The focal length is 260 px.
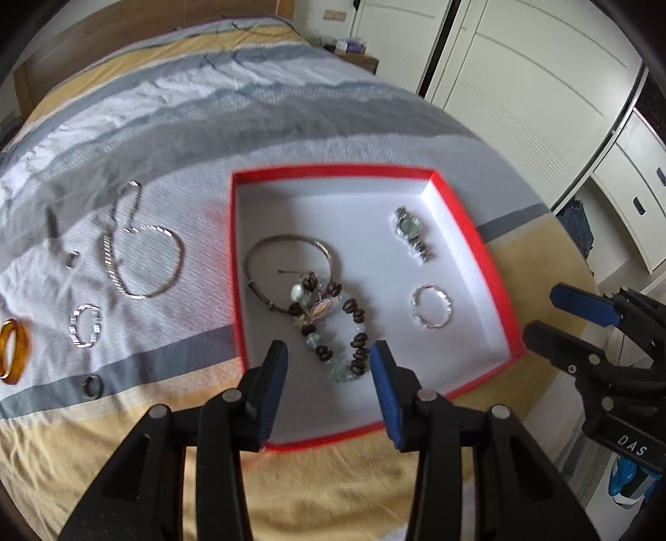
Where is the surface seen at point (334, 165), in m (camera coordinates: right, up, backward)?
(0.004, 0.101, -0.210)

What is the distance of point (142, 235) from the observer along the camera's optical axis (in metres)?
0.18

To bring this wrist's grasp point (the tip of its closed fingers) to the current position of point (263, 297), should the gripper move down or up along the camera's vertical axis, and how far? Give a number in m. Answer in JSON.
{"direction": "up", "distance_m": 0.022}

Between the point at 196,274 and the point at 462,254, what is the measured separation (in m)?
0.24

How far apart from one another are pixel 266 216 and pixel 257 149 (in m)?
0.10

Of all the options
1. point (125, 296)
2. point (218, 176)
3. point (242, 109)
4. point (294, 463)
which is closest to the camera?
point (294, 463)

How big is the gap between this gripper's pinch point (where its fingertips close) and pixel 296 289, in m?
0.06

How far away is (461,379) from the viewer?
0.18 metres

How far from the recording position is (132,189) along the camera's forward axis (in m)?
0.21

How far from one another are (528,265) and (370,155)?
237mm

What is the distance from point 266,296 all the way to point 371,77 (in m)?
0.67

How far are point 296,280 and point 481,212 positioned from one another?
242 millimetres

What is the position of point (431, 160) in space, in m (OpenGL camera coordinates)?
(0.138, 0.163, -0.302)

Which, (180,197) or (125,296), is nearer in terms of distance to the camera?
(125,296)

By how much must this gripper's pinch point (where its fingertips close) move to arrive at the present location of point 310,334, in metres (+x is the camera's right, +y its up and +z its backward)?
(-0.013, -0.002, -0.041)

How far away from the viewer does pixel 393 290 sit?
0.20 m

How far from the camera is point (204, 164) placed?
0.768 feet

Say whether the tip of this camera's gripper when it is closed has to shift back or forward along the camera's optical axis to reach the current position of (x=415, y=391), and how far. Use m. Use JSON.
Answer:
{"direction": "back", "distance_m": 0.049}

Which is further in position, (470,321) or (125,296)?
(470,321)

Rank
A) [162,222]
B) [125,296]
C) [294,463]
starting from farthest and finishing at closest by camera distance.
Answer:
[162,222] > [125,296] > [294,463]

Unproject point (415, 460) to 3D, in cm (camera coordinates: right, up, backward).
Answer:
(5.9, -12.4, -13.8)

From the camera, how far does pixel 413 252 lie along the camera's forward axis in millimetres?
226

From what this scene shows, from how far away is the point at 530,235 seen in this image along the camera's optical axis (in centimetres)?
27.3

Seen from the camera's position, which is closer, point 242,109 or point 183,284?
point 183,284

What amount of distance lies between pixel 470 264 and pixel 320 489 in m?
0.22

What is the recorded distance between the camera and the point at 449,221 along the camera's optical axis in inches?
9.17

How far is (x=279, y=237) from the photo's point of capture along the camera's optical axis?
8.11 inches
